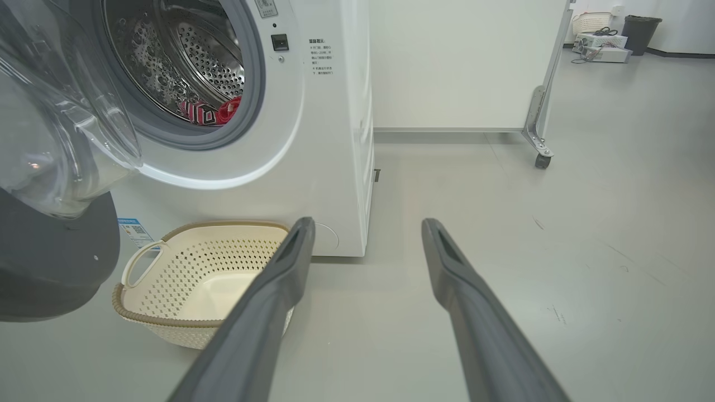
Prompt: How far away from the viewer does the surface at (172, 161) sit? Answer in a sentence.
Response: The surface at (172, 161) appears at a camera distance of 0.509 m.

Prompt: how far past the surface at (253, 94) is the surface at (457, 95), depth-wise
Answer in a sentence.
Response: From the camera, the surface at (457, 95) is more distant than the surface at (253, 94) by 0.524 m.

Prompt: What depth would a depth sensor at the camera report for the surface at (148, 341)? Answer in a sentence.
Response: In camera coordinates, the surface at (148, 341) has a depth of 0.513 m.

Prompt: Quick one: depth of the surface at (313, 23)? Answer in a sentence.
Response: Seen from the camera, the surface at (313, 23) lies at a depth of 0.341 m.

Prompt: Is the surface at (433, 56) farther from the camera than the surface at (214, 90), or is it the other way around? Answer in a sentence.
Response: Of the surface at (433, 56) and the surface at (214, 90), the more distant from the viewpoint is the surface at (433, 56).

